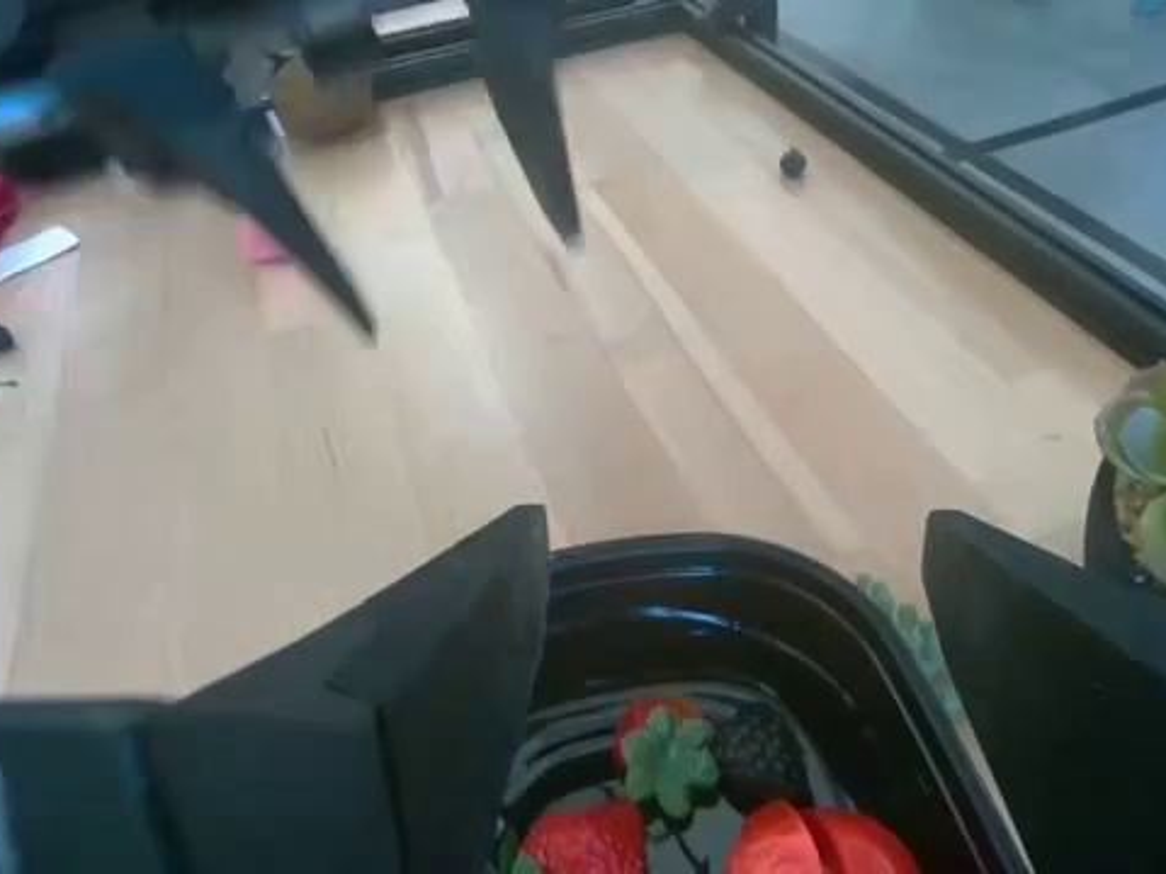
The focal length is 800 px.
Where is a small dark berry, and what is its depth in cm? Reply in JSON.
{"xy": [795, 161], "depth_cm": 44.9}
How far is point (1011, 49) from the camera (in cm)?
251.5
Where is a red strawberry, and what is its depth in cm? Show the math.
Position in the image: (562, 836)
Opposite edges: (528, 837), (644, 837)
Size in pixels = 644 − 528 = 116 px
Actual size ≈ 2.9 cm
Depth = focal length × actual size ÷ size in pixels = 800 × 2.9 ÷ 116 = 20.0 cm
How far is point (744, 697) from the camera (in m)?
0.226
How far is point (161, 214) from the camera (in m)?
0.480
